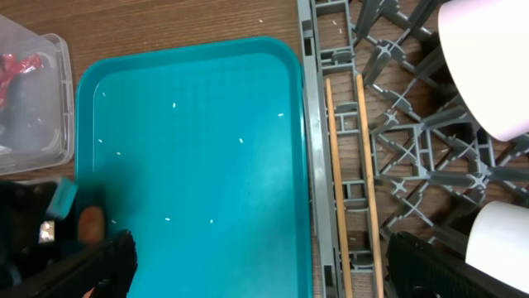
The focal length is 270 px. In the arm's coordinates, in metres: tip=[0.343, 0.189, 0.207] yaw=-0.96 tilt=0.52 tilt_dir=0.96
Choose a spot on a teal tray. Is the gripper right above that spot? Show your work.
Teal tray: at (192, 152)
Spot straight below the gripper: (298, 190)
Gap right in the picture ≈ -0.130 m
Gap up in the picture ≈ 0.042 m
Picture right, in the arm's axes = (cos(yaw), sin(yaw)) = (cos(-0.96), sin(-0.96)) = (0.574, -0.819)
Picture up, in the arm's axes = (-sin(yaw), cos(yaw)) = (0.819, 0.574)
Move = gap right × picture right + gap up × picture up = -0.130 × (0.574, -0.819) + 0.042 × (0.819, 0.574) = (-0.040, 0.131) m
Goal = tip + move = (0.343, 0.189) + (-0.040, 0.131) = (0.303, 0.320) m
Distance to move = √((-0.040)² + 0.131²) = 0.137 m
Lined up (within 0.02 m)? 0.137 ≥ 0.02, so no
